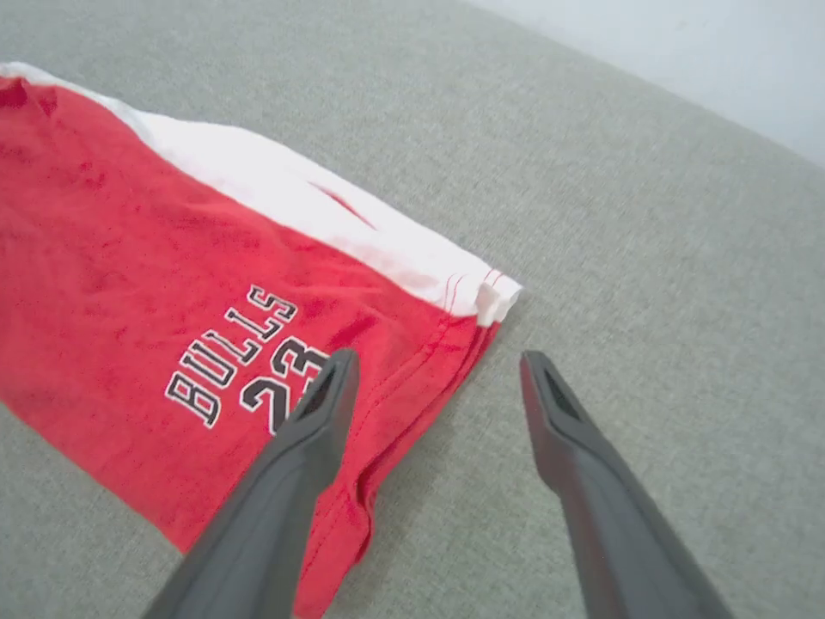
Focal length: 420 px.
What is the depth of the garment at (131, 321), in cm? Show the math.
Actual size ≈ 16.8 cm
Edge pixels: (57, 448), (245, 131)
Size in the image = √((245 − 57)² + (448 − 131)²) = 369 px
Depth = focal length × actual size ÷ size in the image = 420 × 16.8 ÷ 369 = 19.1 cm
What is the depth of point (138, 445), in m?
0.159
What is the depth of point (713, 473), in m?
0.169
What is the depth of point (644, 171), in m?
0.256
